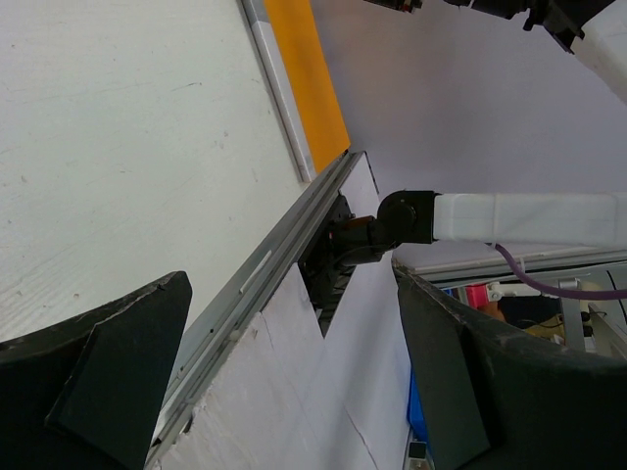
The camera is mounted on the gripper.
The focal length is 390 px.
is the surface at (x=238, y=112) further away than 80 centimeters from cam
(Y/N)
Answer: N
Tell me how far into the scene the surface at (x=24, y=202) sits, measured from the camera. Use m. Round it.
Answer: 0.19 meters
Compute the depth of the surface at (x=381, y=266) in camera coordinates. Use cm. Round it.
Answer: 75 centimeters
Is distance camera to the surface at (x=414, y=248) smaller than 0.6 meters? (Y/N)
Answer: N
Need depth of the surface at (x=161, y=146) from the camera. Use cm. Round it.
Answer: 28 centimeters
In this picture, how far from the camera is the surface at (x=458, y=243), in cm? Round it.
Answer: 79 centimeters
